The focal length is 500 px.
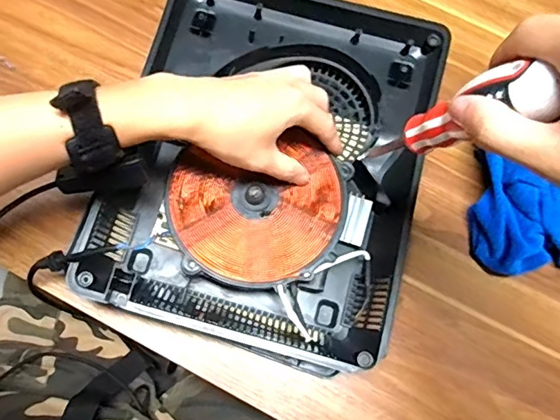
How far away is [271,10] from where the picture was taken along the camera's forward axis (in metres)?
0.521

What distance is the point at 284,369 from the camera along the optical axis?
18.11 inches

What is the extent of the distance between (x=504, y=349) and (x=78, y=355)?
0.486 m

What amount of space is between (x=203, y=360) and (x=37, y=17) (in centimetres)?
40.5

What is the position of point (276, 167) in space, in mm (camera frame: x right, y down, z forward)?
(-4, -34, 417)

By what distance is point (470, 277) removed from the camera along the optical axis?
20.51 inches

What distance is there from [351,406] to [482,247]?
0.195 meters

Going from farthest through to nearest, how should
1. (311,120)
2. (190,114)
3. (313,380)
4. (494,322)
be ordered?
(494,322) → (313,380) → (311,120) → (190,114)

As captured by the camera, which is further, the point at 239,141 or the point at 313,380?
the point at 313,380

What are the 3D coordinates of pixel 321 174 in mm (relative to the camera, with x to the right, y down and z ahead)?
(35, -31, 459)

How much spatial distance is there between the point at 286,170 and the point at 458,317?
0.744 feet

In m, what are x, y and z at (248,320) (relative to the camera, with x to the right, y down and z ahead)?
(-0.029, 0.101, 0.454)

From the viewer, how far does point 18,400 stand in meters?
0.559

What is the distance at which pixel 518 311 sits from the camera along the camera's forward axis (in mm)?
517

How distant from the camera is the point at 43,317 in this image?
604mm

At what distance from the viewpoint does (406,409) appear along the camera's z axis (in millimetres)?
465

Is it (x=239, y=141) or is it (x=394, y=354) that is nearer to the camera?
(x=239, y=141)

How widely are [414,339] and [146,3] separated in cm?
44.9

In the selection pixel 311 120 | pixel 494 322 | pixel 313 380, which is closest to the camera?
pixel 311 120

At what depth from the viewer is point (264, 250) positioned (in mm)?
437

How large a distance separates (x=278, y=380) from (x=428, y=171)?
0.854 ft

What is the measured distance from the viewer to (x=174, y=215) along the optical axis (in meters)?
0.437
